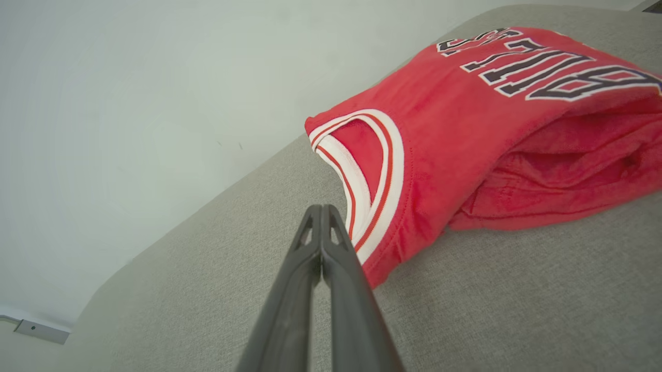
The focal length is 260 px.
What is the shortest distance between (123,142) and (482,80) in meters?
0.677

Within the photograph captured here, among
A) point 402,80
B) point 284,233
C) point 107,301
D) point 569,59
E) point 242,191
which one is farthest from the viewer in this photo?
point 107,301

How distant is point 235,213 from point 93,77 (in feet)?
1.389

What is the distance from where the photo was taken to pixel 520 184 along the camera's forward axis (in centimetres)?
13.0

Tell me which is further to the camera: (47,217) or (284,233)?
(47,217)

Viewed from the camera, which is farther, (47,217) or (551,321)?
(47,217)

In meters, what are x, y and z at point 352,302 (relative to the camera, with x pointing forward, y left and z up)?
(0.062, -0.006, -0.029)

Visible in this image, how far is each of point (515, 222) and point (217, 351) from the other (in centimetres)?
24.5

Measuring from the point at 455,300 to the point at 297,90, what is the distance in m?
0.495

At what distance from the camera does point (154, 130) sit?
0.545m

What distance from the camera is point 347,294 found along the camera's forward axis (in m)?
0.064

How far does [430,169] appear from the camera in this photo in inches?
5.71

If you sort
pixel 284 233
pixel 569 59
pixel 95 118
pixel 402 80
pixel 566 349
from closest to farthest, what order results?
pixel 566 349 → pixel 569 59 → pixel 402 80 → pixel 284 233 → pixel 95 118

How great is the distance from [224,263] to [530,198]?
0.283m

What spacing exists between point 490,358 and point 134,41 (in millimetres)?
641

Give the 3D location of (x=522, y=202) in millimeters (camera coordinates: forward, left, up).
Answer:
(131, -100, -10)

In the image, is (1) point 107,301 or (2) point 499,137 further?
(1) point 107,301

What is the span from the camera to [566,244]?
0.417 ft

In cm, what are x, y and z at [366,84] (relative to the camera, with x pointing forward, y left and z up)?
(54.6, -7.9, 21.3)

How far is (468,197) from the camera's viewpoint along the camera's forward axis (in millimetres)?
139

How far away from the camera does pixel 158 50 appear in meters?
0.460

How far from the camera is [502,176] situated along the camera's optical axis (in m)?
0.129

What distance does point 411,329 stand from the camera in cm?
14.5
